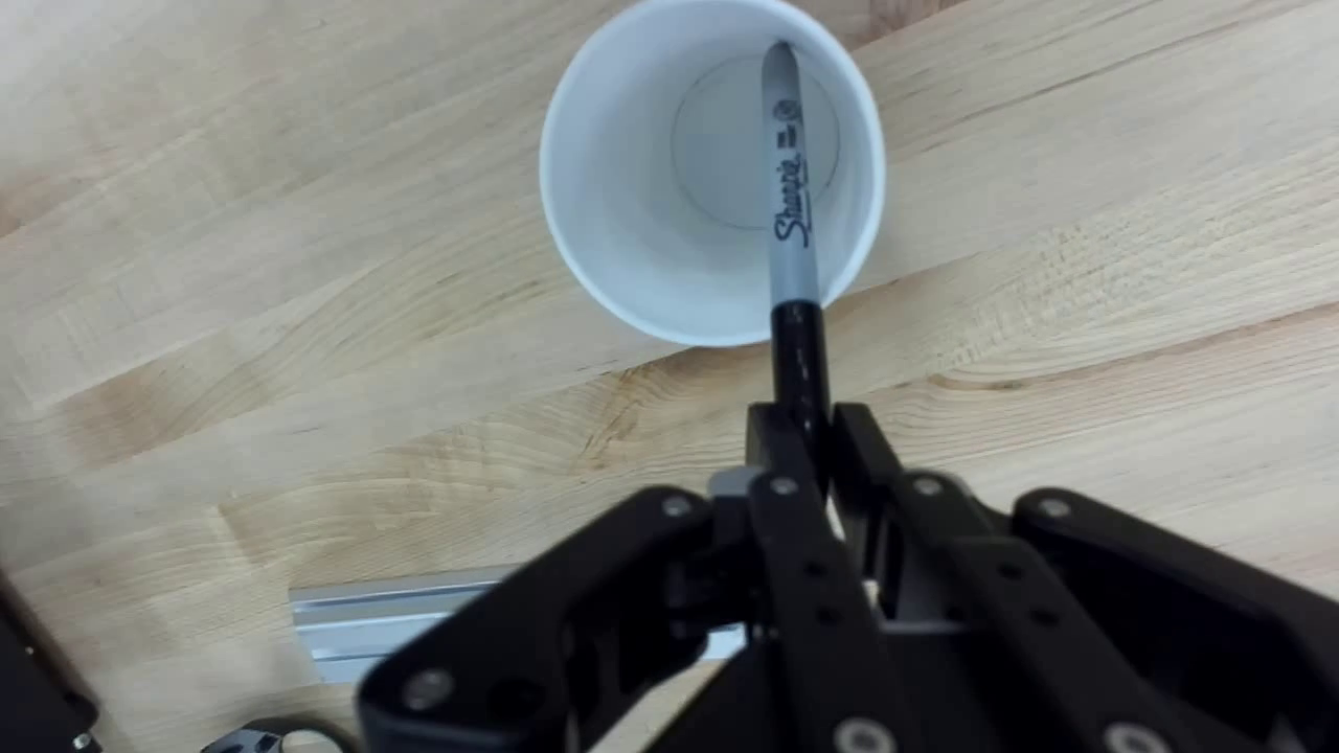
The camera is 301 millimetres above the work surface.
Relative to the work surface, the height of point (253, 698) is 0 millimetres.
